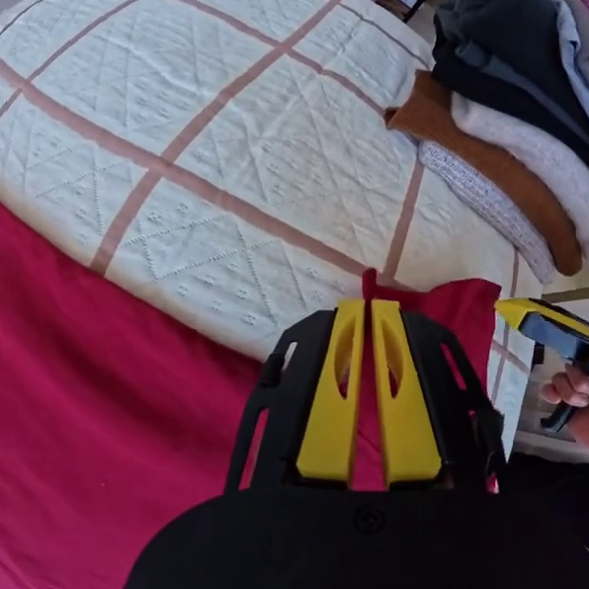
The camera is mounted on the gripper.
Is the distance from the camera to the surface at [415, 245] greater than the distance to the surface at [189, 117]? Answer yes or no. -> yes
Is the distance from the camera to the surface at [437, 388] greater than the distance to the surface at [316, 210]? Answer yes or no. -> no
Is the distance from the camera to the surface at [187, 107] greater than the distance to the surface at [436, 356]? Answer yes or no. -> yes
what depth is the surface at [438, 443] at
Roughly is fine. -> 2 inches
Give an estimate of the distance between the surface at [415, 245] and the surface at [187, 107]. Roughly is fine. -> 8 inches
